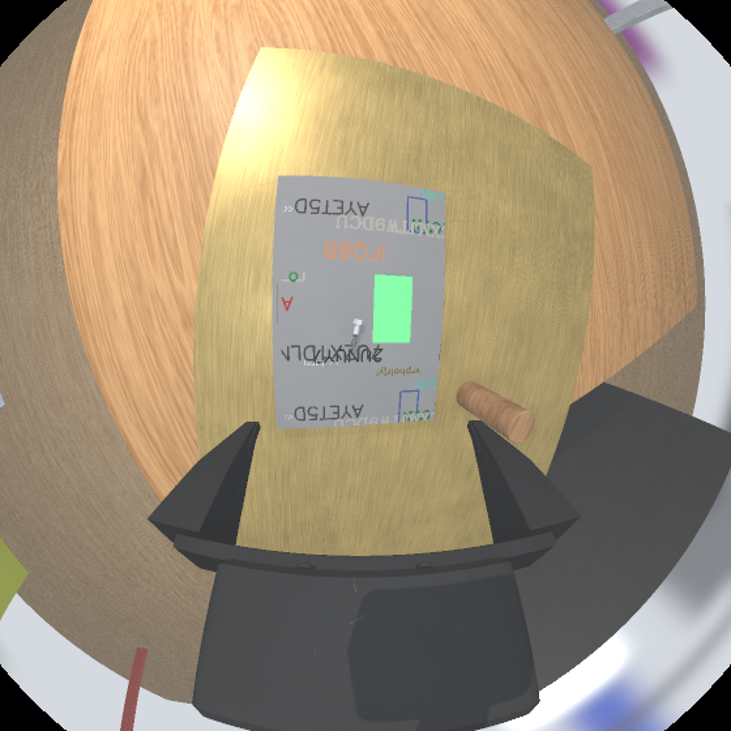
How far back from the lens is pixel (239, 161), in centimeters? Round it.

17

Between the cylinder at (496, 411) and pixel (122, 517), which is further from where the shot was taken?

pixel (122, 517)

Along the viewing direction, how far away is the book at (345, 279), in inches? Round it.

8

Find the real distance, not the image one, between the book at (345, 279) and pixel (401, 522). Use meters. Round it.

0.24

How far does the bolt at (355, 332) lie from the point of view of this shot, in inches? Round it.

8

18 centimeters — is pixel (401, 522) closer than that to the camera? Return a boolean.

False

